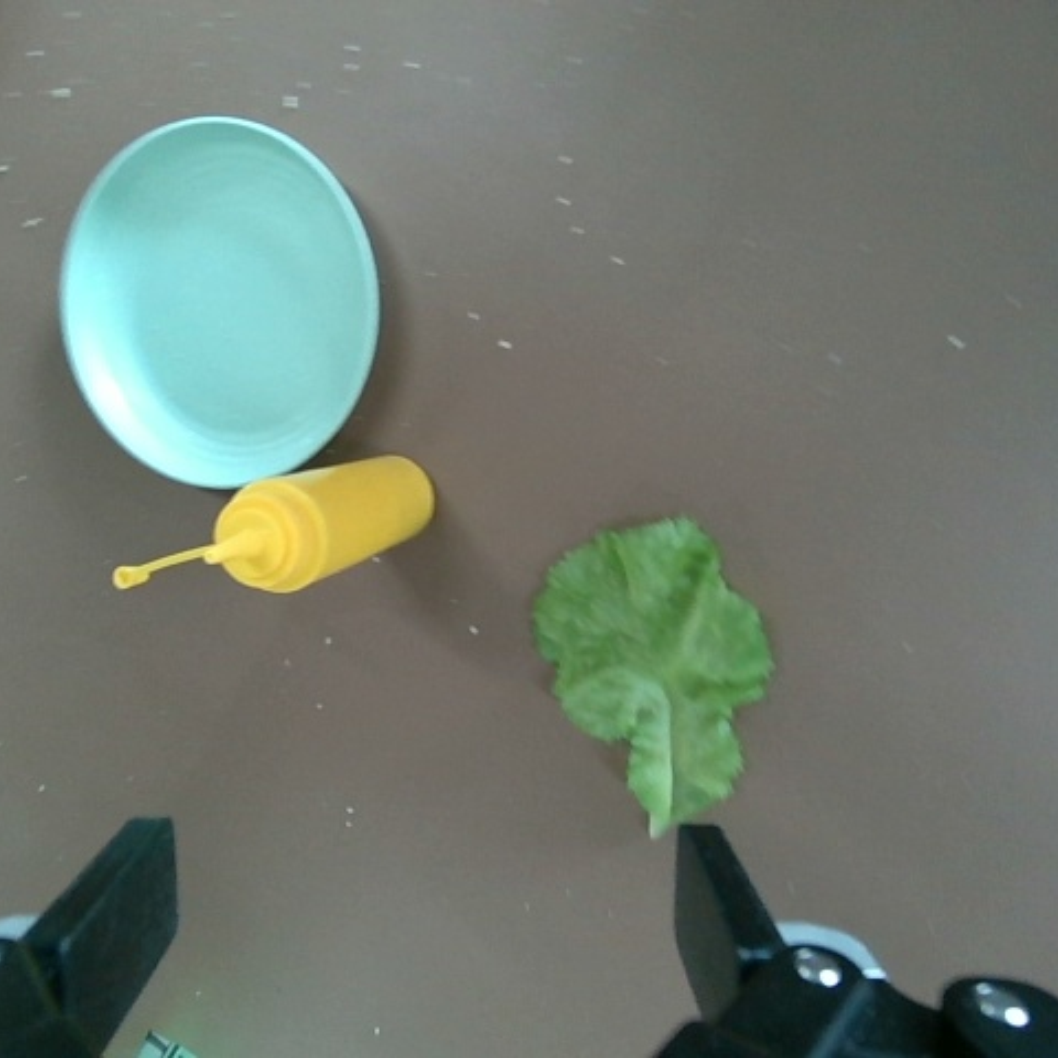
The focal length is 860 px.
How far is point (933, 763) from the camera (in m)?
0.421
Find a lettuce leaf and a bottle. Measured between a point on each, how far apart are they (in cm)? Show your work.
Lettuce leaf: at (657, 651), depth ≈ 44.5 cm
Bottle: at (300, 527), depth ≈ 33.8 cm
Offset in the image plane ≈ 17.4 cm
Depth offset = 44.5 − 33.8 = 10.7 cm
Straight-line distance = √(offset in the image plane² + depth offset²) = √(17.4² + 10.7²) = 20.4 cm
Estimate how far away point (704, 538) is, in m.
0.432
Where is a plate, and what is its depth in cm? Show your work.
Location: (217, 292)
Edge pixels: (219, 117), (219, 486)
Size in the image = 486 − 117 = 369 px
Physical size ≈ 19.7 cm
Distance = focal length × physical size ÷ size in the image = 860 × 19.7 ÷ 369 = 45.9 cm
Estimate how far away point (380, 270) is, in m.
0.462
